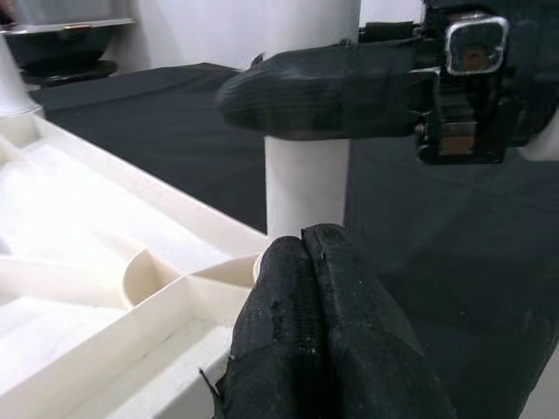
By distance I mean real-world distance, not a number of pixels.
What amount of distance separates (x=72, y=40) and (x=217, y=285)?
3.414ft

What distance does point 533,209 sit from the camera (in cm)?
28.6

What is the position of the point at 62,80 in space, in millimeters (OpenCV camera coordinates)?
(-561, -335, 913)

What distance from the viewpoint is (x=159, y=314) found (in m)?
0.154

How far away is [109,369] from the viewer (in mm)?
143

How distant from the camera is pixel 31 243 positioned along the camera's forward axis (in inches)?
9.29

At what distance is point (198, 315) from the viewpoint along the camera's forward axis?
16.6 centimetres

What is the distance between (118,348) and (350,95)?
131 millimetres

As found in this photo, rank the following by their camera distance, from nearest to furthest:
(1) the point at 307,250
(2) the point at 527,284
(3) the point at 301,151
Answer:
(1) the point at 307,250 → (3) the point at 301,151 → (2) the point at 527,284

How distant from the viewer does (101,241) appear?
234 mm

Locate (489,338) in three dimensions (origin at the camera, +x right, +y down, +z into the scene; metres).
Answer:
(0.107, 0.065, 0.179)

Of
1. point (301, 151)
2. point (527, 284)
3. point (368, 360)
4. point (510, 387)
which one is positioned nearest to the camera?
point (368, 360)

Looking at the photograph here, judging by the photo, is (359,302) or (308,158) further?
(308,158)

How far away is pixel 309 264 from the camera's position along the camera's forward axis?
76mm

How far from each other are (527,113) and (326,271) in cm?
7.2

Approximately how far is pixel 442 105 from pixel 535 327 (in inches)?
6.14

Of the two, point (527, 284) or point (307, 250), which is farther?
point (527, 284)

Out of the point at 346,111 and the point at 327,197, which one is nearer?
the point at 346,111

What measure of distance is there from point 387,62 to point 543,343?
0.561 ft

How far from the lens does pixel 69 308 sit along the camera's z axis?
0.617ft

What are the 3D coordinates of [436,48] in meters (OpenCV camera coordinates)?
(0.040, -0.041, 0.090)

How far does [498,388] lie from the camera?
6.23 inches

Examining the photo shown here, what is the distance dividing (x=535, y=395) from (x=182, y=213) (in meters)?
0.208
